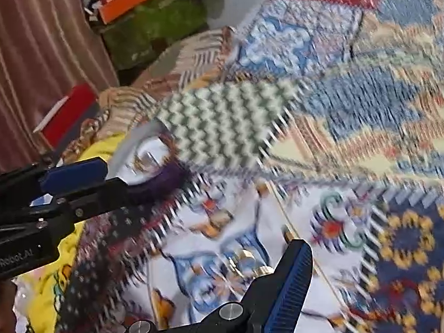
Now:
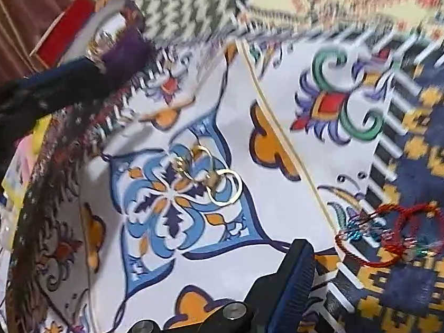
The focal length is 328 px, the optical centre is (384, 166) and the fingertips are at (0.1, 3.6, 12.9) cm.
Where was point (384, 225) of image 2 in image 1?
[370, 299]
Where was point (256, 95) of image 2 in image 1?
[286, 222]
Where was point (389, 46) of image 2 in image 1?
[367, 191]
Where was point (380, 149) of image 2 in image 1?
[365, 255]
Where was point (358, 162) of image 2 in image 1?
[353, 263]
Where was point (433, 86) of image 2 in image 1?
[395, 214]
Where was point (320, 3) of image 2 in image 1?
[319, 154]
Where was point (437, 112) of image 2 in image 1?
[398, 230]
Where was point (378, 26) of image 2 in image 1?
[359, 176]
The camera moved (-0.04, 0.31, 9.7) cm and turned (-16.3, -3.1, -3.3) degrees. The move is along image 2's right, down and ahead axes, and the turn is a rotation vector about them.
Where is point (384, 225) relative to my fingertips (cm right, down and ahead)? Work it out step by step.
Match in image 1: (370, 299)
Lens distortion: too large to triangulate
Estimated depth ~ 13.3 cm
Right of the camera = (x - centre x) * depth / focal length = (384 - 384) * 13.3 / 328 = 0.0 cm
Down from the camera = (y - centre y) * depth / focal length = (225 - 166) * 13.3 / 328 = 2.4 cm
Offset = (right, down, depth) - fingertips = (0.0, 2.4, 13.3) - (0.1, 3.6, 12.9) = (-0.1, -1.2, 0.4) cm
Would closing now pinch that exact spot? maybe
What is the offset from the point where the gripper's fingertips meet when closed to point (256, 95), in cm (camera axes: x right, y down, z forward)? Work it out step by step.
Match in image 1: (286, 222)
Lens distortion: too large to triangulate
Estimated depth ~ 14.7 cm
Right of the camera ~ -6.2 cm
Down from the camera ~ -3.5 cm
Offset = (right, down, depth) - fingertips = (-6.2, -3.5, 14.7) - (0.1, 3.6, 12.9) = (-6.3, -7.1, 1.8) cm
Would closing now pinch that exact spot? no
